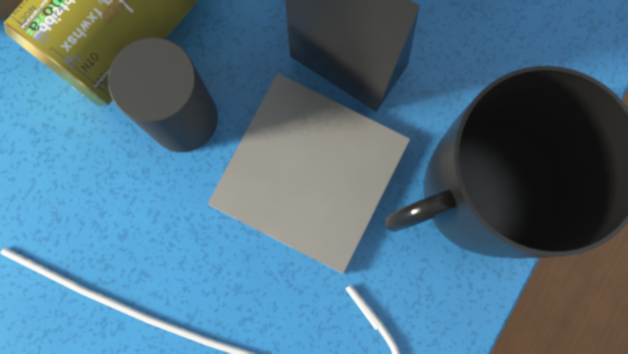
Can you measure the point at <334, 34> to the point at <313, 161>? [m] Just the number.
0.10
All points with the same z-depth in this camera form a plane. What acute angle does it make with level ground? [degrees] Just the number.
9
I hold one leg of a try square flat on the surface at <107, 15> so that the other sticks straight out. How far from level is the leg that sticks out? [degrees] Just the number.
60
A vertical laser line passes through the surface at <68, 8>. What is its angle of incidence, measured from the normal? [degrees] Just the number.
2
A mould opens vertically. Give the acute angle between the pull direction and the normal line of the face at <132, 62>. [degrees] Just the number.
0
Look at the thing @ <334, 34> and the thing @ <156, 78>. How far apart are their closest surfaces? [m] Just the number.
0.06
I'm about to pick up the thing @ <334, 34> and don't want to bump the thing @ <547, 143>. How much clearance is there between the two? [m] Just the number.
0.04
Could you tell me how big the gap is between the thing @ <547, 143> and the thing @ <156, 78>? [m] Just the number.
0.12
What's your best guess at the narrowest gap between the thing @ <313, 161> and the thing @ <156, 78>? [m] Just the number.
0.02
